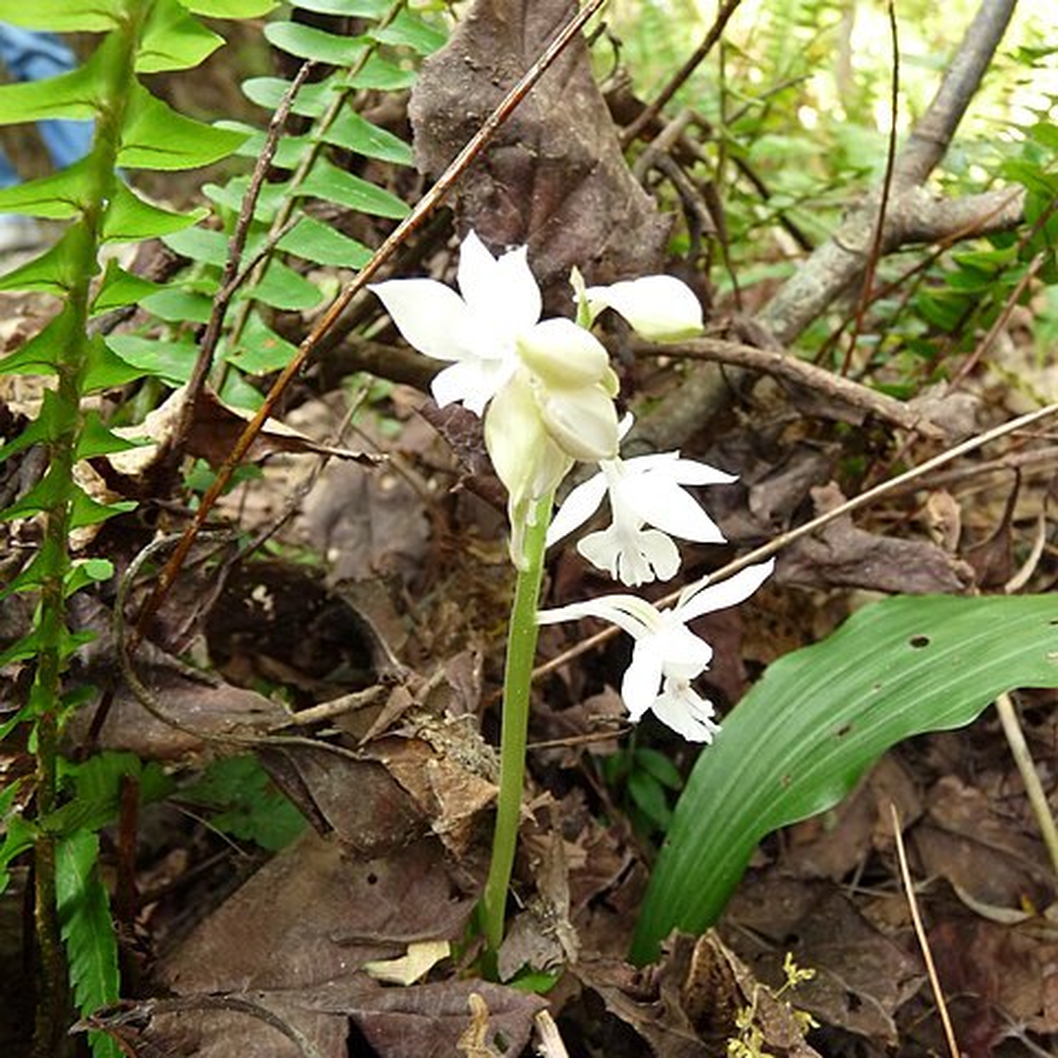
How far are the calanthe discolor plant at 532,463 and the white orchid flower at 668,649 from each other (m)? Round it.
Answer: 0.09 metres
In the real world, how long is the green flower stem (m)? Round it.
Answer: 0.15 metres
Give an estimate of the overall length of the calanthe discolor plant. Give it in m. Round it.
Answer: 0.20 metres
In this picture, how far from the camera is the calanthe discolor plant (m)? Round it.
Answer: 0.49 metres
